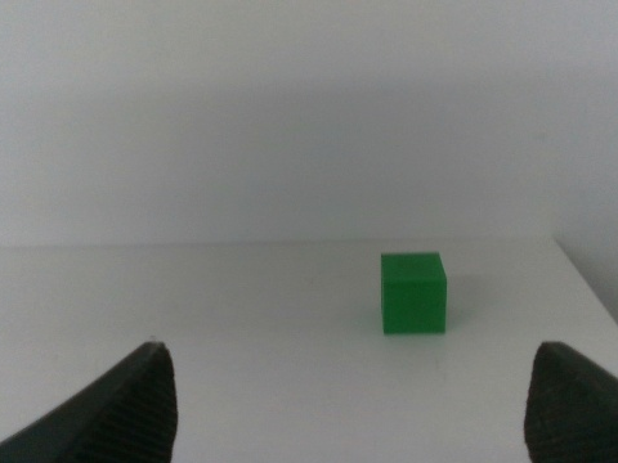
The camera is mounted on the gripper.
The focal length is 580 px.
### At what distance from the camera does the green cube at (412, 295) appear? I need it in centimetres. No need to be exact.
Its depth is about 46 centimetres.

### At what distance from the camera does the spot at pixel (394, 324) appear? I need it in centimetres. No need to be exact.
Its depth is about 47 centimetres.

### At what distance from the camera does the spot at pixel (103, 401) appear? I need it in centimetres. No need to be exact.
Its depth is about 9 centimetres.

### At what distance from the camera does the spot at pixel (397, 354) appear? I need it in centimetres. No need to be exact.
Its depth is about 46 centimetres.

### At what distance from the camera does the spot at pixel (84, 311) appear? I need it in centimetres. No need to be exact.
Its depth is about 52 centimetres.

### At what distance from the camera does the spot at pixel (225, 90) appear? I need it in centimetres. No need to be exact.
Its depth is about 59 centimetres.

